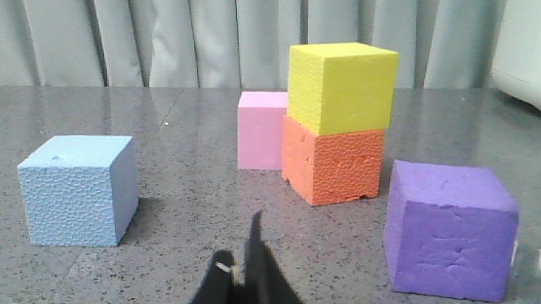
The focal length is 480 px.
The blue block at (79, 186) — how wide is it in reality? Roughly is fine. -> 8 centimetres.
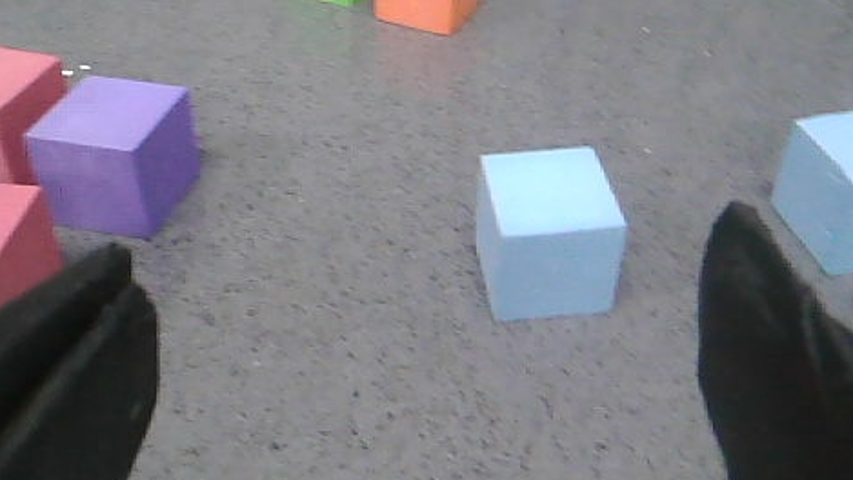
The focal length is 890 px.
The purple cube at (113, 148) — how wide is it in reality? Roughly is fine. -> 9 centimetres.
